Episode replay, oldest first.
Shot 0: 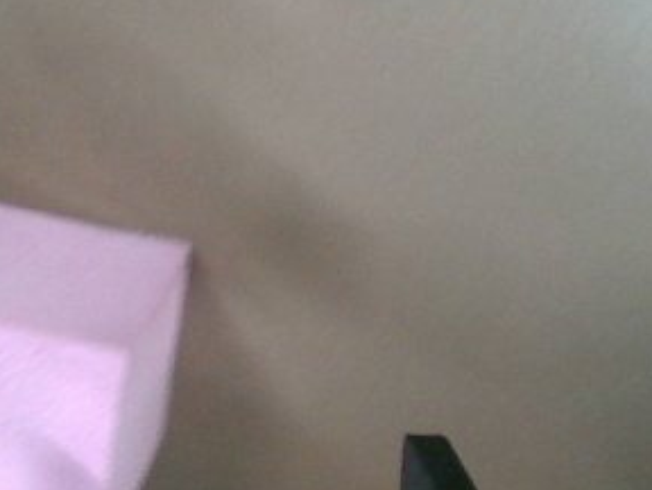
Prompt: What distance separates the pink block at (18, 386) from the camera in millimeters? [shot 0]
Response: about 179 millimetres

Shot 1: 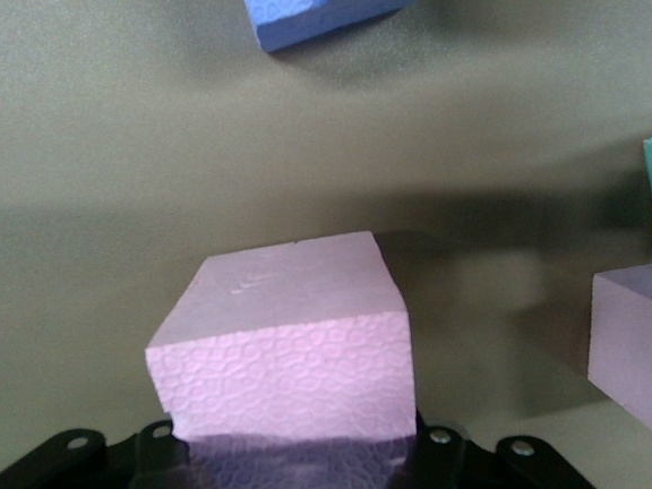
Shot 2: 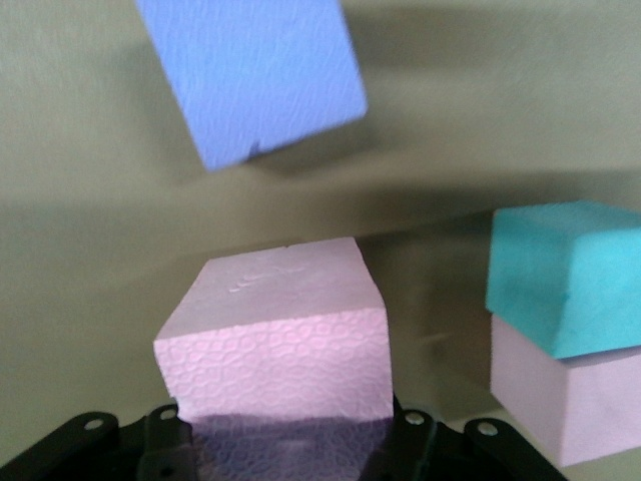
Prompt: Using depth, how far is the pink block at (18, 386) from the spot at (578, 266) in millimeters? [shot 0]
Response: about 136 millimetres

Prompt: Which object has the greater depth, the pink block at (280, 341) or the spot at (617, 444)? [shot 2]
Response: the spot at (617, 444)

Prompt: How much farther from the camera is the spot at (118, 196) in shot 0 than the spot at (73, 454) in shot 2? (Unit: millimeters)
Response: 133 millimetres

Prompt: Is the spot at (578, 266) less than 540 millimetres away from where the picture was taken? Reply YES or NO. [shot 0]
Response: YES

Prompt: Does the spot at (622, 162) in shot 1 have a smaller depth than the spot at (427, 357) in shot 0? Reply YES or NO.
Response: YES

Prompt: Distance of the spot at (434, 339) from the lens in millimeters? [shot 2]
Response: about 234 millimetres

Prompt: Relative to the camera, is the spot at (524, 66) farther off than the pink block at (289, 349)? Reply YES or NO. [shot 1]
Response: YES

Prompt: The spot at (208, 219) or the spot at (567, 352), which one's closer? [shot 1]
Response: the spot at (208, 219)

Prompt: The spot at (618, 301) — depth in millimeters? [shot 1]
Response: about 192 millimetres

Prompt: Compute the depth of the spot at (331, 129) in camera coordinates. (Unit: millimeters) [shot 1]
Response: about 173 millimetres

